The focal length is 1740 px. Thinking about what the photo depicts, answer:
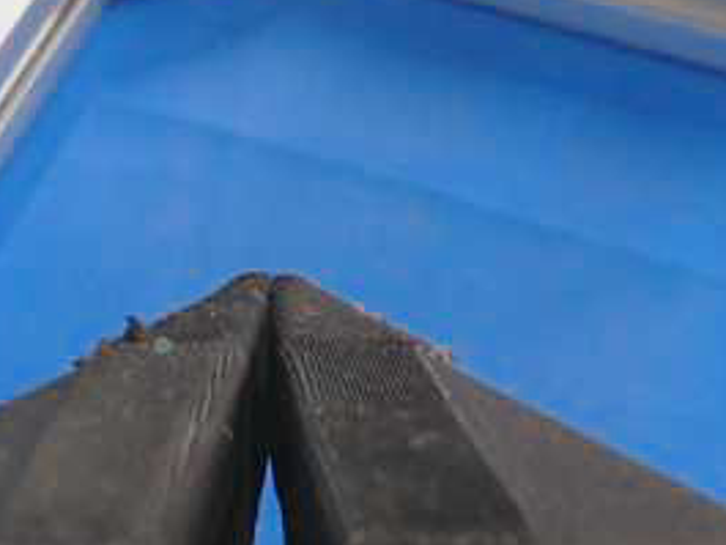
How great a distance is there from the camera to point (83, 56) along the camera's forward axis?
0.340 m

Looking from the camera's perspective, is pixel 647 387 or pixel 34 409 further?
pixel 647 387

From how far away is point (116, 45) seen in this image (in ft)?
1.127

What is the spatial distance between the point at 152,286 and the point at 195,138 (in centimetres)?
3.7

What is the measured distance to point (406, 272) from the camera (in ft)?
1.034

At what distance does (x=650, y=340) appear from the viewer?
31.2cm

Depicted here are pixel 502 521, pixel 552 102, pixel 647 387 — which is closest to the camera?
pixel 502 521

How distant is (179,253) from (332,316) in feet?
0.583

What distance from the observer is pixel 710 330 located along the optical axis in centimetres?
31.5

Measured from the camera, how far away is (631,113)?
0.348 meters

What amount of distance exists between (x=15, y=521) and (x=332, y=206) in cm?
24.3

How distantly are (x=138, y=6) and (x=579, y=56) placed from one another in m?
0.090

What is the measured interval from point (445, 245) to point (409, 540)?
0.240 m

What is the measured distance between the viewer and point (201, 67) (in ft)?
1.123

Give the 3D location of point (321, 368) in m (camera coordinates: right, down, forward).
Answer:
(-0.003, 0.007, 0.119)

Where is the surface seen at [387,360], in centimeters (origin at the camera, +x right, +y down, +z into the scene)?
(0.2, 0.6, 12.2)

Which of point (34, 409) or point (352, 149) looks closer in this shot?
point (34, 409)

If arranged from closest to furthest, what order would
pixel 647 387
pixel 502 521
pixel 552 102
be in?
pixel 502 521 → pixel 647 387 → pixel 552 102

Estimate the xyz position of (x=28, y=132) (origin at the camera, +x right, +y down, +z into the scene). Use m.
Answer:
(-0.063, -0.026, 0.326)

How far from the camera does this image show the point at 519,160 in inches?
13.23

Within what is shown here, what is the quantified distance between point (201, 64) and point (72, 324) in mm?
69

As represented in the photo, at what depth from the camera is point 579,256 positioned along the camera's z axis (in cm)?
32.3
